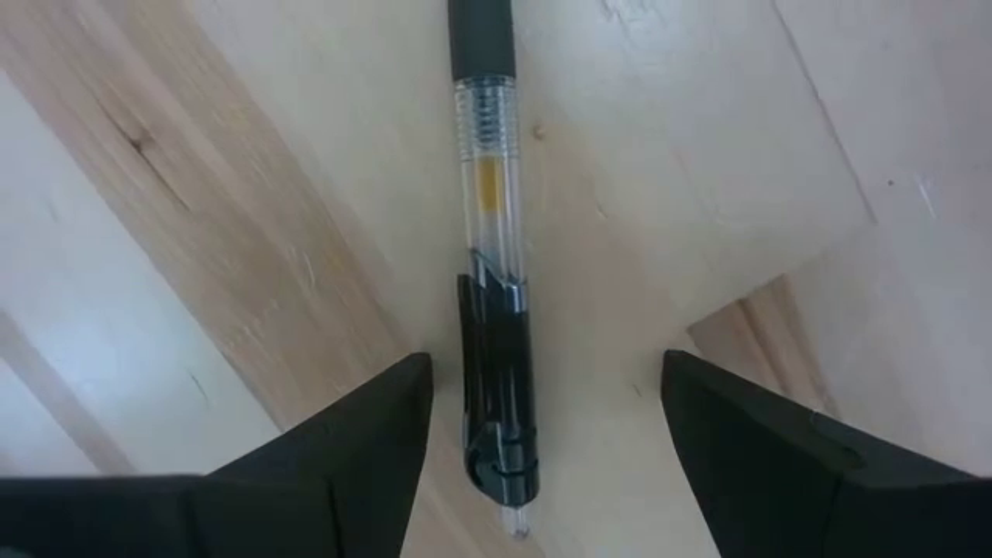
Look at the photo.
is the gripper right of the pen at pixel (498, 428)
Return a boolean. True
